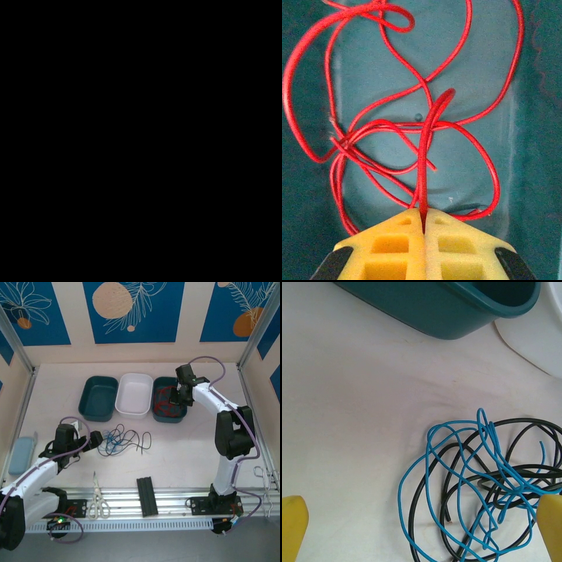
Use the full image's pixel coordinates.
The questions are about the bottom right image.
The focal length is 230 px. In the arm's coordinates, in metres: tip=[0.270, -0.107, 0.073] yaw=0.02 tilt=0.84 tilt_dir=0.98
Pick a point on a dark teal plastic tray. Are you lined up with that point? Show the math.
Dark teal plastic tray: at (464, 305)
Going straight down, the gripper lands at: (370, 495)
Gap right in the picture ≈ 0.032 m
Gap up in the picture ≈ 0.109 m
Picture right, in the arm's axes = (cos(yaw), sin(yaw)) = (cos(0.02), sin(0.02)) = (1.000, 0.020)
Picture up, in the arm's axes = (-sin(yaw), cos(yaw)) = (-0.020, 1.000)
Move = gap right × picture right + gap up × picture up = 0.032 × (1.000, 0.020) + 0.109 × (-0.020, 1.000) = (0.030, 0.110) m
Goal = tip + move = (0.270, -0.107) + (0.030, 0.110) = (0.300, 0.003) m
Length of the move = √(0.030² + 0.110²) = 0.114 m
Lined up (within 0.02 m)? 0.114 ≥ 0.02, so no
